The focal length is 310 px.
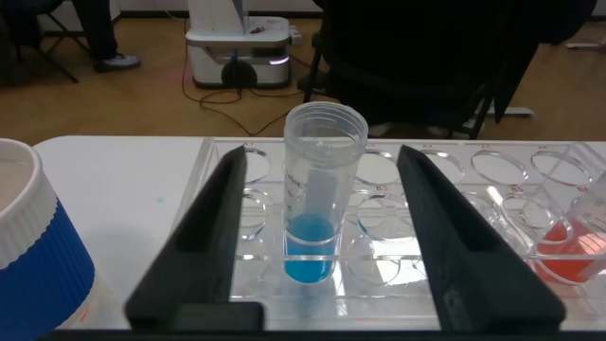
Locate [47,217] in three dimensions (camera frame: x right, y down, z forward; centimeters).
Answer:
(-11.3, 2.2, 13.8)

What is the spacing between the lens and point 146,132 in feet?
4.855

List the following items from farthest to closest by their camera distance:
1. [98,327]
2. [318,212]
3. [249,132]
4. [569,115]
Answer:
[569,115] > [249,132] > [98,327] > [318,212]

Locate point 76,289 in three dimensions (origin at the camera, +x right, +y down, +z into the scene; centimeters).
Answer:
(-12.0, 6.5, 16.4)

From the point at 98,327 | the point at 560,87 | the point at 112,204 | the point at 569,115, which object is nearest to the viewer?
the point at 98,327

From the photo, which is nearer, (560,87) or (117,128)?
(117,128)

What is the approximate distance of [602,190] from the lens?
14.6cm

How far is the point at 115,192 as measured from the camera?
0.241 metres

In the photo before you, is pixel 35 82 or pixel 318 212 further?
pixel 35 82

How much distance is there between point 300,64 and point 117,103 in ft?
3.743

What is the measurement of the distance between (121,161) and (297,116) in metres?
0.220

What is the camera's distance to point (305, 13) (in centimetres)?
285.2

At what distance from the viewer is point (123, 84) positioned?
1.821 metres

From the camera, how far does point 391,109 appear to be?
3.051 ft

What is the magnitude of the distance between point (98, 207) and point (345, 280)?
0.189 metres

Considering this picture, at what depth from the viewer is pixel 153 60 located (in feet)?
6.811

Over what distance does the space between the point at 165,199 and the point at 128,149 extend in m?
0.083

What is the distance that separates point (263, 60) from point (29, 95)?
1.339 metres

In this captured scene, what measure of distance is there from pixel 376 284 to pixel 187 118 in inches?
61.04

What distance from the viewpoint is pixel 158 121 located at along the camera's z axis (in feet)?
5.066

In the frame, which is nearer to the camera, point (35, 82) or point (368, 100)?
point (368, 100)

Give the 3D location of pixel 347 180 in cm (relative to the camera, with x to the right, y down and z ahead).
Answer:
(2.0, 0.4, 11.9)

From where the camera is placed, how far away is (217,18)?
1.607 m
